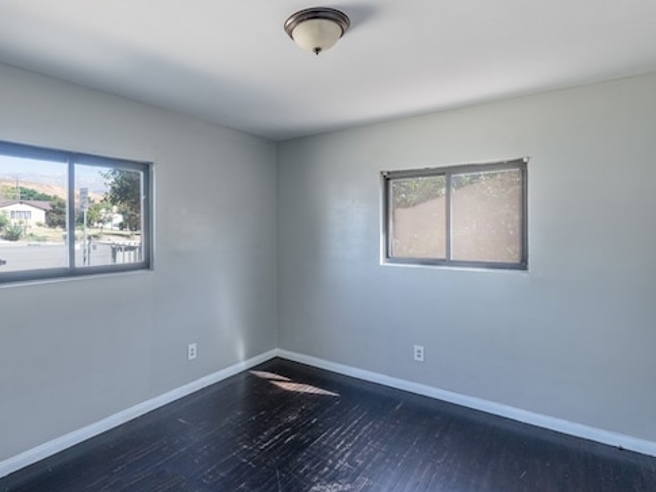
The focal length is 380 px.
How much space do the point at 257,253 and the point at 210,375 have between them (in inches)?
52.9

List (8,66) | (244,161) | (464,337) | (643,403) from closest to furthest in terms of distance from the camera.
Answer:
(8,66), (643,403), (464,337), (244,161)

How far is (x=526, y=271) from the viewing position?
3106 millimetres

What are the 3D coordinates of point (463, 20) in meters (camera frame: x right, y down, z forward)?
(0.64, -1.08, 1.92)

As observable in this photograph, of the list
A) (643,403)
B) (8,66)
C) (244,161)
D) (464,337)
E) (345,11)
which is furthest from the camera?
(244,161)

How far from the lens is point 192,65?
229 cm

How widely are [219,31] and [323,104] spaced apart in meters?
1.30

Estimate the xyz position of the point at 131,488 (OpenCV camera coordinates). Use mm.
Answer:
(-1123, 1386, 2095)

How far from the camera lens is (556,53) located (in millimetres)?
2331

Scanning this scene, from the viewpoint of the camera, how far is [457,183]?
3.40m

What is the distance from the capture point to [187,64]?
2.27m

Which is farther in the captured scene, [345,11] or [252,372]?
[252,372]

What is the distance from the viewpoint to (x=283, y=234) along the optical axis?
4.36 metres

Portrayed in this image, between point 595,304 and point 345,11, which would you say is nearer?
point 345,11

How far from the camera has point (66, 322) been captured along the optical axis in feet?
8.02

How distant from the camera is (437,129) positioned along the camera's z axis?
341 centimetres

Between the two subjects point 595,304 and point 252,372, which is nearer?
point 595,304

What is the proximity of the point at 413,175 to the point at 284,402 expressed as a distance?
232cm

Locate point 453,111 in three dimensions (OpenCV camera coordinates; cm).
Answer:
(103, -112, 333)

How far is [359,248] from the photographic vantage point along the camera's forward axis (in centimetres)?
384

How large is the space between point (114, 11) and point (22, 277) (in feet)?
5.60

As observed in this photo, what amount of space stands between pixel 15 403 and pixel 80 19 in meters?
2.23

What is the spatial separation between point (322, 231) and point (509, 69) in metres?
2.16
